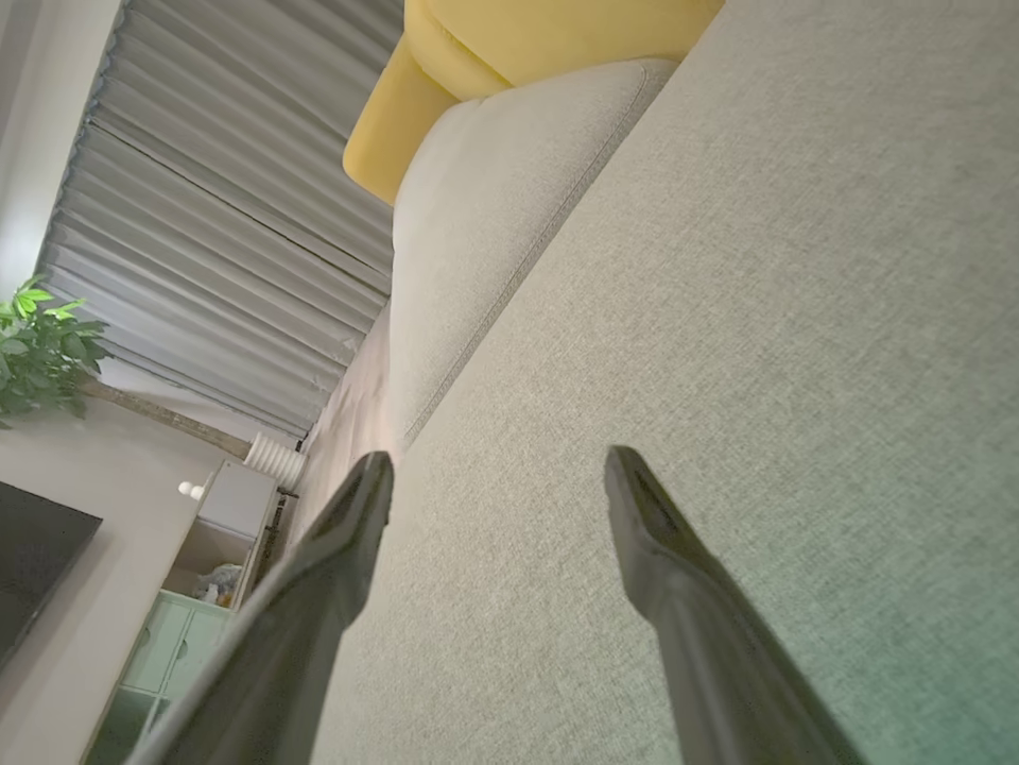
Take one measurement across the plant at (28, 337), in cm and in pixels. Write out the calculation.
Real size ≈ 70.2 cm
Endpoints: (20, 287), (40, 411)
Size in pixels = √((40 - 20)² + (411 - 287)²) = 126 px
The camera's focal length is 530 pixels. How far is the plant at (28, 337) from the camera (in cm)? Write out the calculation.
Distance from the camera = focal length × real size / size in pixels = 530 × 70.2 / 126 = 295.3 cm
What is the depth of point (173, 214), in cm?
335.5
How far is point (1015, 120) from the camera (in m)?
0.138
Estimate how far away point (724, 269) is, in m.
0.209
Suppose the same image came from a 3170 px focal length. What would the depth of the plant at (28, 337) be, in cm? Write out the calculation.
Distance from the camera = focal length × real size / size in pixels = 3170 × 70.2 / 126 = 1766.1 cm
